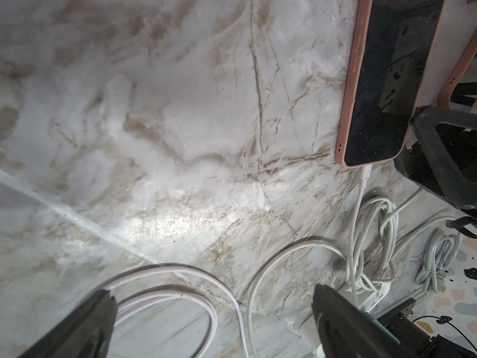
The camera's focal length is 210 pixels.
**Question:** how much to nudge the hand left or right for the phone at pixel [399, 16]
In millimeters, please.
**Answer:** right 145mm

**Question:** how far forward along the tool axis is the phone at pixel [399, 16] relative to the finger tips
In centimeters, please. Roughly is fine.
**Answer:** 14cm

